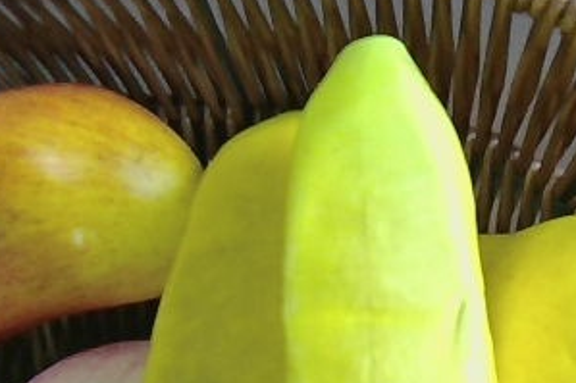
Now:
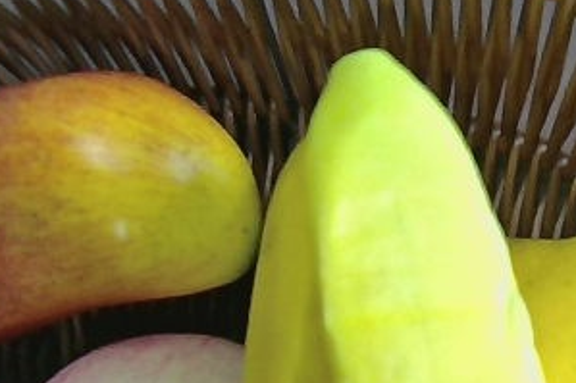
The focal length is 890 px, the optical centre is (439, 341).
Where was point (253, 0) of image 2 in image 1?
[200, 8]
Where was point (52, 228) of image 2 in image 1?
[10, 239]
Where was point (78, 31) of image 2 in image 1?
[32, 45]
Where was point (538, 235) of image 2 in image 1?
[493, 229]
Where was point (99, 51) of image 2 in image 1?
[54, 63]
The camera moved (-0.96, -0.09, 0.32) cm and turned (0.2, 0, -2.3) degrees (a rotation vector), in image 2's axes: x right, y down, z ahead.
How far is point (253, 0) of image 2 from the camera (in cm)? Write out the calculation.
Match in image 1: (200, 8)
Lens distortion: small
With the camera's turn undone = (200, 8) rotated by (-0.2, 0, 2.3) degrees = (214, 2)
Parallax in x = 214 - 253 = -39 px
Pixels from centre = 214 - 439 = -225 px
Depth = (focal length * move right - pixels from centre * move ahead) / parallax = (890 * (-0.96) - (-225) * 0.32) / (-39) = (-854.4 - (-72)) / (-39) = -782.4 / (-39) = 20.1 cm
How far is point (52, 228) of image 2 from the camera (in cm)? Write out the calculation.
Match in image 1: (10, 239)
Lens distortion: small
With the camera's turn undone = (10, 239) rotated by (-0.2, 0, 2.3) degrees = (15, 225)
Parallax in x = 15 - 52 = -37 px
Pixels from centre = 15 - 439 = -424 px
Depth = (focal length * move right - pixels from centre * move ahead) / parallax = (890 * (-0.96) - (-424) * 0.32) / (-37) = (-854.4 - (-135.68)) / (-37) = -718.72 / (-37) = 19.4 cm
